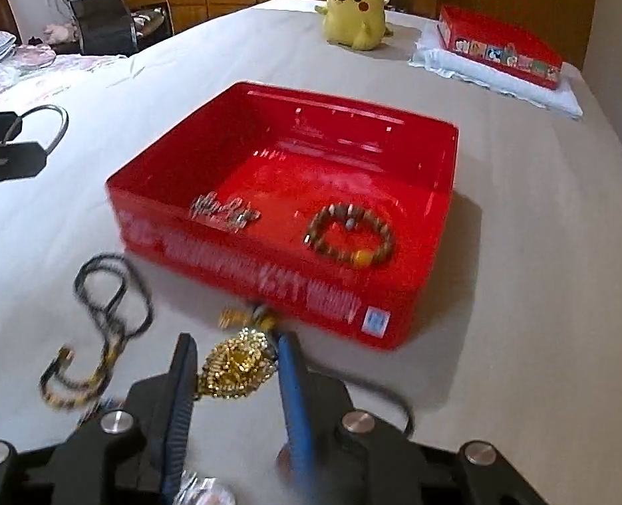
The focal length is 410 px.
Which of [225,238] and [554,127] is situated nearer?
[225,238]

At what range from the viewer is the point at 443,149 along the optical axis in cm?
38.8

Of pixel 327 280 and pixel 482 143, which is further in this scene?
pixel 482 143

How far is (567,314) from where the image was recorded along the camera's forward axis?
301mm

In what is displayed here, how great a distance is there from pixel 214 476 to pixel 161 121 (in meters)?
0.440

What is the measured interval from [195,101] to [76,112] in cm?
19.5

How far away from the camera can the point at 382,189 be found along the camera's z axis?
1.328 ft

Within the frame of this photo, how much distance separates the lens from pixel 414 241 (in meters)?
0.352

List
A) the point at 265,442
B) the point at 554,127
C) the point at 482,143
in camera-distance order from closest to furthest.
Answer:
the point at 265,442 → the point at 482,143 → the point at 554,127

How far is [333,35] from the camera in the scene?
2.433ft

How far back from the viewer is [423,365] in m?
0.265

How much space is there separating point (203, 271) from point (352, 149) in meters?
0.227

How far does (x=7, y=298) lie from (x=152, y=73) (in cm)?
50.8

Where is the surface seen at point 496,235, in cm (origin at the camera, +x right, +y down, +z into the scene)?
(18.0, -1.5, 36.5)

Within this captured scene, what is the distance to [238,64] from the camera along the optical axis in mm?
651

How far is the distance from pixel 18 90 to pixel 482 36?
1.934m

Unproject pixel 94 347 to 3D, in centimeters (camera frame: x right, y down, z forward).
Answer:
(-15.1, 6.9, 25.4)

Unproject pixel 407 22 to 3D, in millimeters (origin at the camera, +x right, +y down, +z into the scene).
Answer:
(293, -628, 982)

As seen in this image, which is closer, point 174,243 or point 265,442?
point 265,442

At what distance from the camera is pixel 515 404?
0.243m

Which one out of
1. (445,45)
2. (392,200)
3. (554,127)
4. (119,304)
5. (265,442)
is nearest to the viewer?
(265,442)

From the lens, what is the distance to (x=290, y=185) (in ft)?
1.322

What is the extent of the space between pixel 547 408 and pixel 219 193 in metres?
0.344
